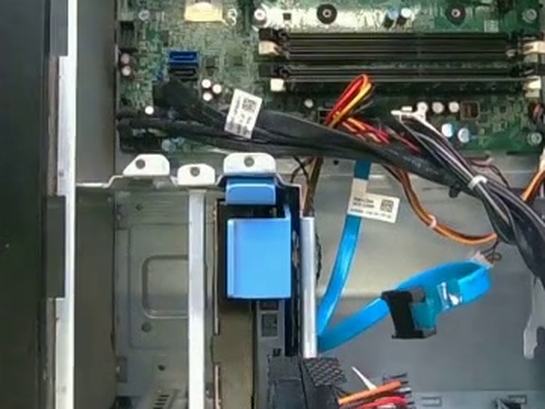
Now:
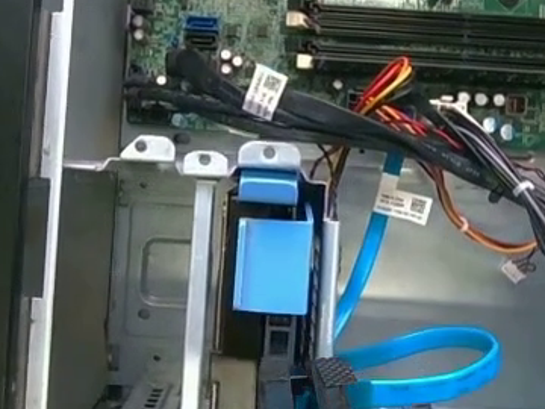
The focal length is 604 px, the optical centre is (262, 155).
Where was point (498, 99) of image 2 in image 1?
[453, 106]
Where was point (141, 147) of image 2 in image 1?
[140, 165]
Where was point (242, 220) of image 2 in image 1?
[230, 221]
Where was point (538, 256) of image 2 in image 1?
[501, 245]
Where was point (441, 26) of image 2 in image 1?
[397, 45]
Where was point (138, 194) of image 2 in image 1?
[134, 216]
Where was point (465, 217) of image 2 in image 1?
[433, 215]
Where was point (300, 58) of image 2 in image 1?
[273, 82]
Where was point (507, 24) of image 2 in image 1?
[456, 40]
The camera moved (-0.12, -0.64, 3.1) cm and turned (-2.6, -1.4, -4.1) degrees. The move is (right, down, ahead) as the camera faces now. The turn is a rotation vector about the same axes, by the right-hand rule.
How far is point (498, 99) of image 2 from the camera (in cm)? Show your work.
Match in image 1: (453, 106)
Lens distortion: small
With the camera's turn undone = (453, 106) rotated by (2.6, 1.4, 4.1) degrees = (474, 92)
Disparity in x = 474 - 498 = -24 px
Pixels from centre = 474 - 262 = 212 px
Depth = (focal length * move right - pixels from centre * move ahead) / disparity = (604 * (-0.12) - 212 * 3.1) / (-24) = (-72.48 - 657.2) / (-24) = -729.68 / (-24) = 30.4 cm
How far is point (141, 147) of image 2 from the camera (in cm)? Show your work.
Match in image 1: (140, 165)
Lens distortion: small
With the camera's turn undone = (140, 165) rotated by (2.6, 1.4, 4.1) degrees = (156, 129)
Disparity in y = 129 - 147 = -18 px
Pixels from centre = 129 - 155 = -26 px
Depth = (focal length * move down - pixels from centre * move ahead) / disparity = (604 * (-0.64) - (-26) * 3.1) / (-18) = (-386.56 - (-80.6)) / (-18) = -305.96 / (-18) = 17.0 cm
